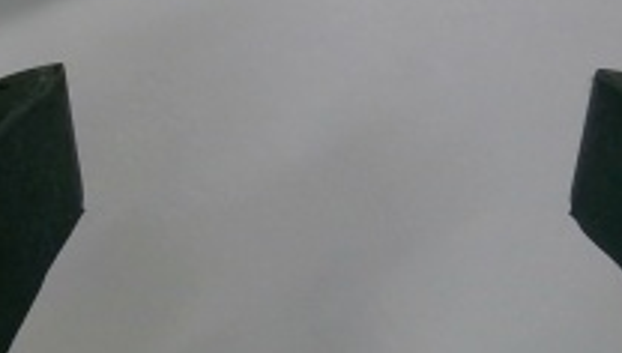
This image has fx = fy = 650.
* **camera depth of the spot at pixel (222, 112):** 0.20 m
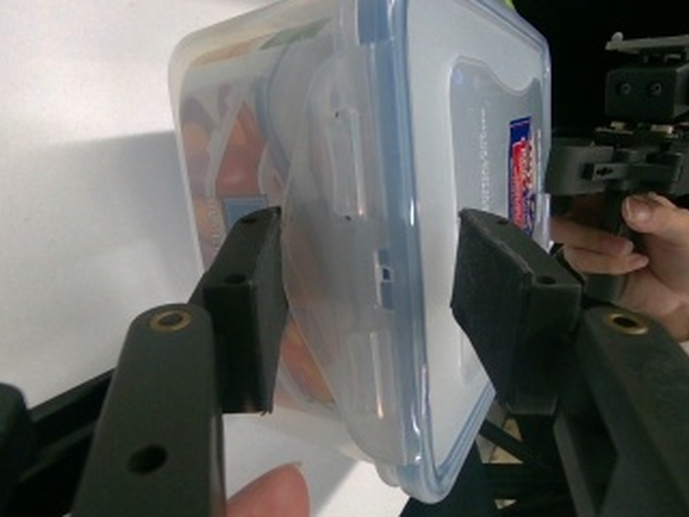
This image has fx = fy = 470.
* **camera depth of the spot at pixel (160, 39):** 0.17 m
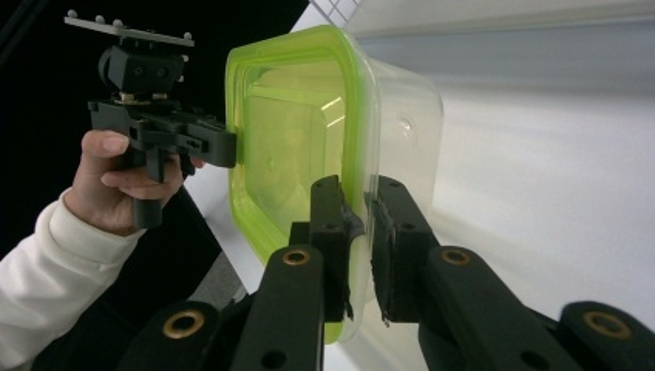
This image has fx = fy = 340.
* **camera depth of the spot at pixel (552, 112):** 0.19 m
